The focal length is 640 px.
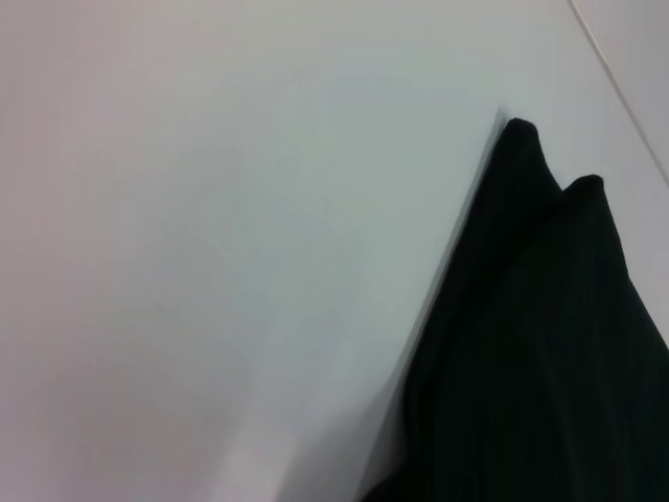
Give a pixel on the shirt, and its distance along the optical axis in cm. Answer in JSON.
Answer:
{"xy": [543, 356], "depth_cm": 26.8}

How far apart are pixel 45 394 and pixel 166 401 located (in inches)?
1.12

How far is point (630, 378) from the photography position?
0.338m

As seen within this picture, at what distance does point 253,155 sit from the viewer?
17.8cm

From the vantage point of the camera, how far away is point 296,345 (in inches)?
7.20

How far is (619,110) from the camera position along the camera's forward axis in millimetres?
379

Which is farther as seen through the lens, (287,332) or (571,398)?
(571,398)

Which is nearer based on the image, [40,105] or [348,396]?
[40,105]

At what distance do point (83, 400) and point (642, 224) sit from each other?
0.351m

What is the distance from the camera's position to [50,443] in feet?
0.433

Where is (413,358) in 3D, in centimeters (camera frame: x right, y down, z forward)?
(3.0, 3.6, 22.0)

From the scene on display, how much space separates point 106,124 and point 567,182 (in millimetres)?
243

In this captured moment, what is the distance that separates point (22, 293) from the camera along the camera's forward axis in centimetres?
13.1

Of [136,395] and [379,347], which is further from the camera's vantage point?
[379,347]

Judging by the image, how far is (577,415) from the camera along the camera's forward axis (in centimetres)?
28.7

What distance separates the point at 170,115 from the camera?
0.160 m

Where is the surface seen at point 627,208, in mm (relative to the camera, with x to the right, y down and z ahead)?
(174, -27, 373)

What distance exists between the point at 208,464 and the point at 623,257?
0.879 feet
